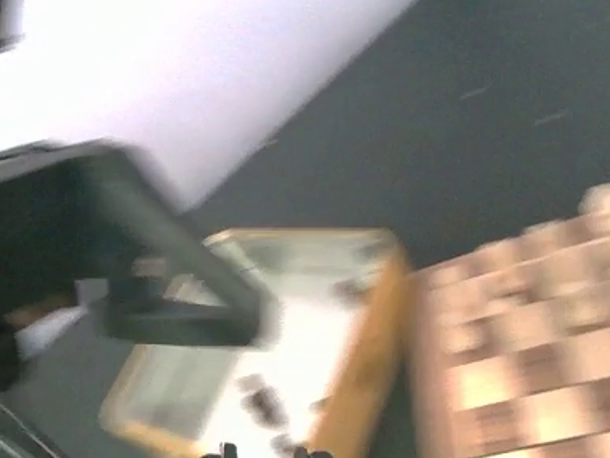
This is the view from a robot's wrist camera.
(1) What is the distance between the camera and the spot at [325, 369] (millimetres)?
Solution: 455mm.
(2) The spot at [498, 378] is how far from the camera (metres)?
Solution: 0.363m.
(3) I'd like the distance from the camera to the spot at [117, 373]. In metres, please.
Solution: 0.572m.
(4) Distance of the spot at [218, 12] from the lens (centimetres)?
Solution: 70.9cm.
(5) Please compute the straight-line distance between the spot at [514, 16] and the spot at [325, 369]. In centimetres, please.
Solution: 39.6cm.
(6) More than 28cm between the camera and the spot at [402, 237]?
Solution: Yes.
